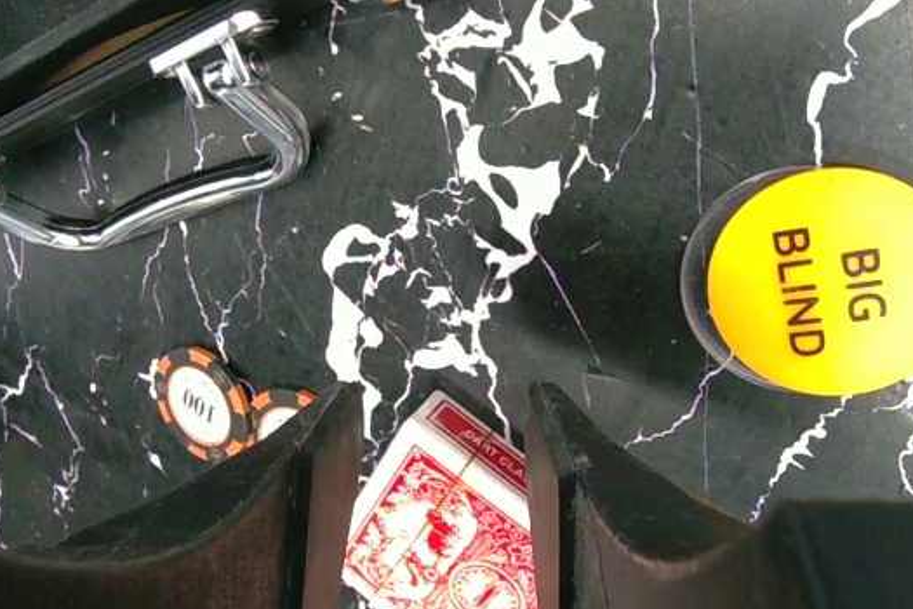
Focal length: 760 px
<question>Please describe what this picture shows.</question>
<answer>A gripper is positioned around a red and white card box on a black surface with white marble-like veins, alongside poker chips, a yellow disc with lettering, and part of a black case with a metal handle.</answer>
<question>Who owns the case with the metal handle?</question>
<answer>The photo does not show who owns it.</answer>
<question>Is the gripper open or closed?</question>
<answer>The gripper is open.</answer>
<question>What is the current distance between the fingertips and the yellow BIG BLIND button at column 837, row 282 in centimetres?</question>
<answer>The yellow BIG BLIND button at column 837, row 282 sits 8.4 centimetres from the gripper's fingertips.</answer>
